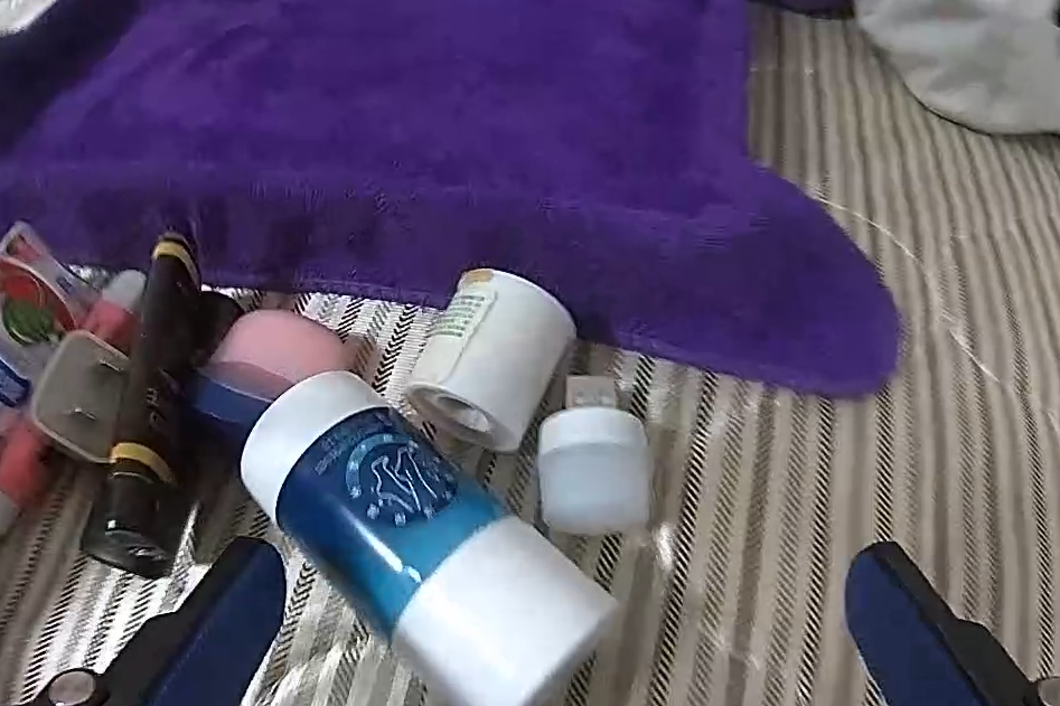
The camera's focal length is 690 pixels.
In 'from the camera, the usb night light is on the ___ of the blue-and-white bottle at (425, 540)', which option is correct, right or left?

Right.

Taking horizontal pixel position as a number rising toward the right, does the usb night light score lower than the blue-and-white bottle at (425, 540)?

No.

